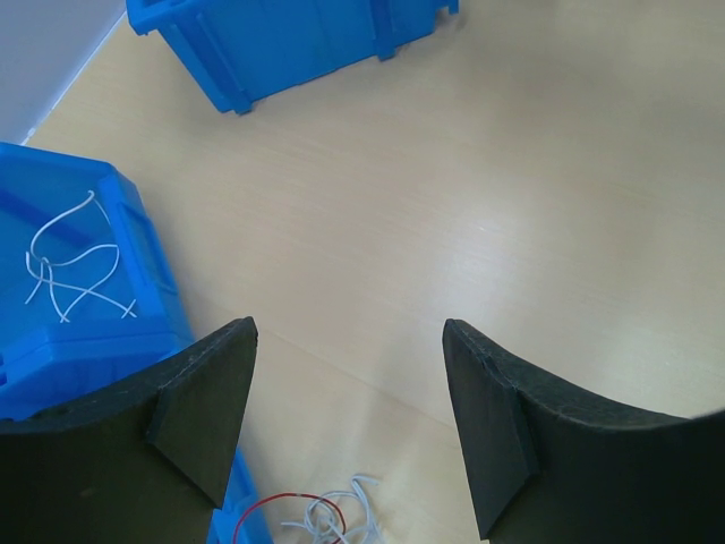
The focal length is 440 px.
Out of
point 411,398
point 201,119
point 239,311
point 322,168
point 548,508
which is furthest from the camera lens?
point 201,119

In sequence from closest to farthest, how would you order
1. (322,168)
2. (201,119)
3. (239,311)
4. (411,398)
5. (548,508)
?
1. (548,508)
2. (411,398)
3. (239,311)
4. (322,168)
5. (201,119)

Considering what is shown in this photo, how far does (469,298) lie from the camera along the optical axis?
0.308 m

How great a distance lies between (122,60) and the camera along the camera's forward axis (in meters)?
0.450

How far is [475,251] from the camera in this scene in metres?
0.319

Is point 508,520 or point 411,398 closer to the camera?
point 508,520

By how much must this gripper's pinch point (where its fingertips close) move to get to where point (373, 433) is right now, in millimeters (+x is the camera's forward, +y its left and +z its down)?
(140, -11, 85)

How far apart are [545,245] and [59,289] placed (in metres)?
0.382

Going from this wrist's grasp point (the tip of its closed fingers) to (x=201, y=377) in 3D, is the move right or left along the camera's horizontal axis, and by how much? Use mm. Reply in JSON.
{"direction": "left", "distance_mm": 32}

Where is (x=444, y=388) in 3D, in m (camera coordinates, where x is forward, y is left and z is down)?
(0.291, -0.052, 0.072)

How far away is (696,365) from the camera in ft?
0.888

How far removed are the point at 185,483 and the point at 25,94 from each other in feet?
1.645

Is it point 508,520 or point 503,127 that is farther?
point 503,127

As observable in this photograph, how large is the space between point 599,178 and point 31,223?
1.383 feet

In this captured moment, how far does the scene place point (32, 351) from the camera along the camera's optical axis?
0.224m

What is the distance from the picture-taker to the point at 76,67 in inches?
18.03

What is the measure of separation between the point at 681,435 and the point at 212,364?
95mm

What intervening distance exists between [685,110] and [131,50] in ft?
1.668

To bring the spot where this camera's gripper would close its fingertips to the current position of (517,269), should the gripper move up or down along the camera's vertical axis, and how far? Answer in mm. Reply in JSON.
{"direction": "up", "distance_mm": 23}

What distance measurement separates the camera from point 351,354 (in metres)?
0.309

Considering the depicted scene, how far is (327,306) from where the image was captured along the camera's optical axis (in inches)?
12.73

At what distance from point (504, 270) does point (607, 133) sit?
5.36 inches

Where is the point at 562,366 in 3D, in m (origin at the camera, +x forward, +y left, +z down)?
(0.283, -0.126, 0.057)

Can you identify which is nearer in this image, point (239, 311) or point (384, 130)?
point (239, 311)

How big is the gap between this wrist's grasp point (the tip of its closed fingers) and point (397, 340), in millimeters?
162

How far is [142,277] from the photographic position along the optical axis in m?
0.295

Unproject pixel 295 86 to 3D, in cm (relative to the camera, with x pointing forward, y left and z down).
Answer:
(39.7, 6.4, -17.3)
